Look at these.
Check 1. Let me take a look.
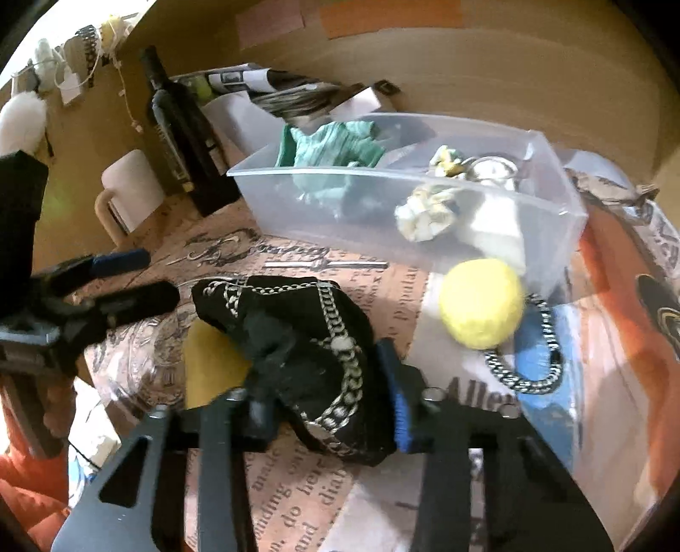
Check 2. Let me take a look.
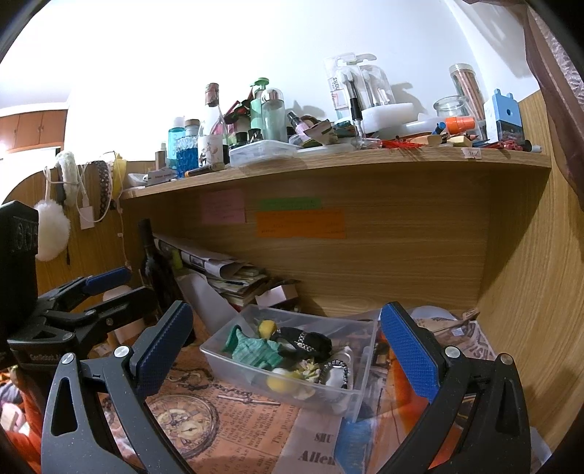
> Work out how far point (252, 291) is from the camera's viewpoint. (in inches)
19.3 in
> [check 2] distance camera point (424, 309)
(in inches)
16.2 in
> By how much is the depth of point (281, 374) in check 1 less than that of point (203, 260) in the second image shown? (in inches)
14.6 in
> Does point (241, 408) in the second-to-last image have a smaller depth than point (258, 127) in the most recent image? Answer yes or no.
yes
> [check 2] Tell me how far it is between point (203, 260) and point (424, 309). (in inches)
19.3 in
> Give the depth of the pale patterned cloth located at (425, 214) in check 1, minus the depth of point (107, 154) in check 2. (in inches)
-8.9 in
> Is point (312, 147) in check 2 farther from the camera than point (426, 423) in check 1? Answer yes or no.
yes
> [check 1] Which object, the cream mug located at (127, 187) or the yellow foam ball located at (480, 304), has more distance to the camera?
the cream mug
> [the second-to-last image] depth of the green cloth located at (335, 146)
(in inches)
7.4 in
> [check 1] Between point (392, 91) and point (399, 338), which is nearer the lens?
point (399, 338)
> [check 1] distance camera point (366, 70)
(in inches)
11.6 in
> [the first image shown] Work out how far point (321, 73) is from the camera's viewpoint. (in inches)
12.9 in
